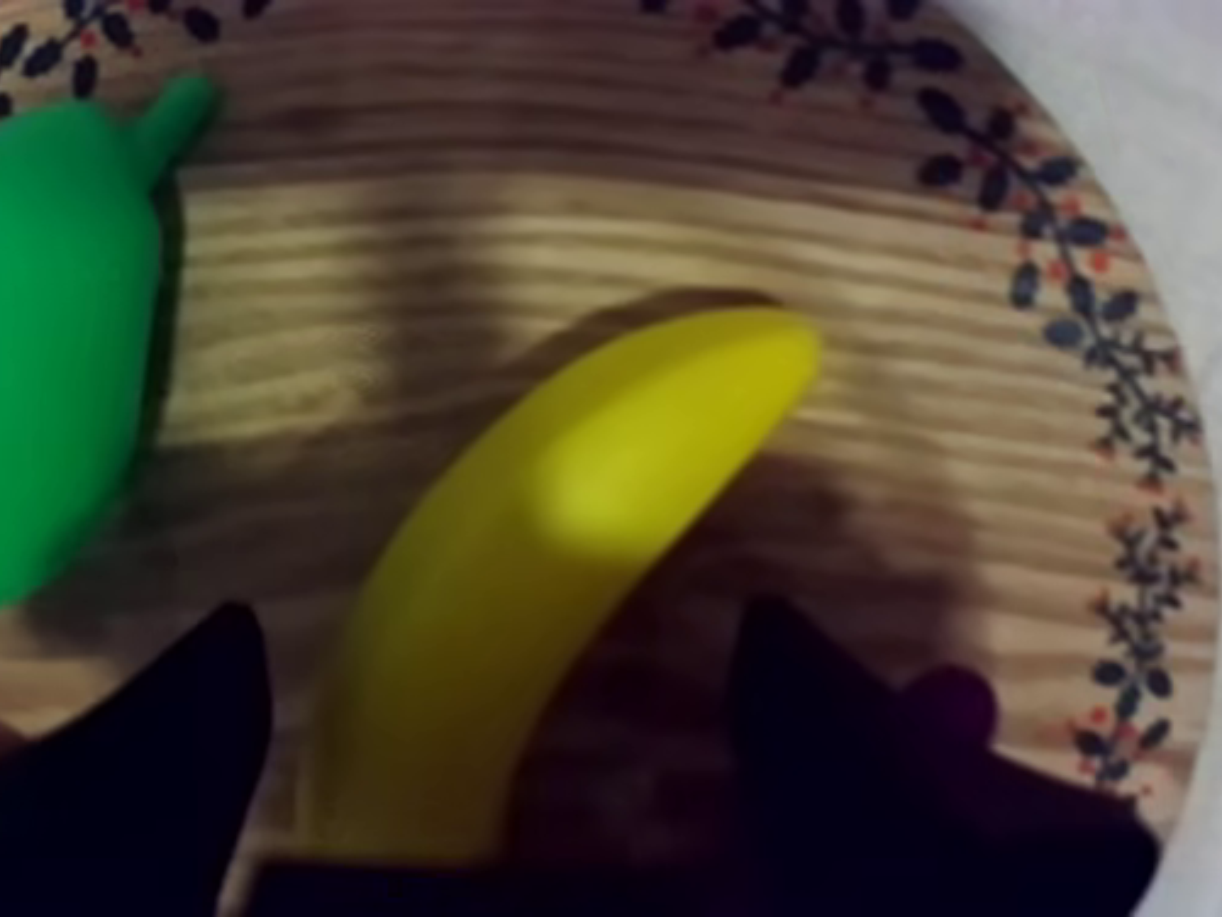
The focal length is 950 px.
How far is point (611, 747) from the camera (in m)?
0.156
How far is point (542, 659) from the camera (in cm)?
11.9
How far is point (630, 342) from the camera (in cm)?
12.7
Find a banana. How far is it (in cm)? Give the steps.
Position in the image: (569, 537)
Endpoints: (425, 497), (604, 620)
Apparent size = √((604 - 425)² + (620 - 497)²) = 217 px
Real size ≈ 2.8 cm
Distance from the camera = focal length × real size / apparent size = 950 × 2.8 / 217 = 12.3 cm
